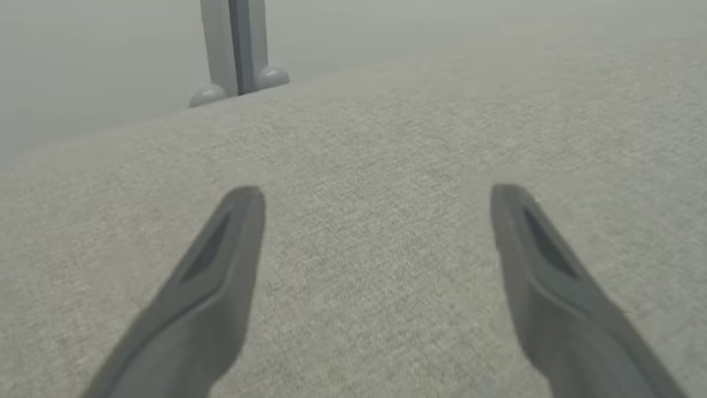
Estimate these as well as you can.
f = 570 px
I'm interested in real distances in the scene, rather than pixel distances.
Prompt: How long would a straight line from pixel (x=293, y=93) to pixel (x=555, y=351) be?
Response: 24.1 cm

Prompt: Of the two, pixel (x=555, y=351) and pixel (x=420, y=78), which one is farther back?
Response: Pixel (x=420, y=78)

Prompt: Please determine how far apart pixel (x=536, y=304) and pixel (x=420, y=78) are.
Response: 24.1 cm

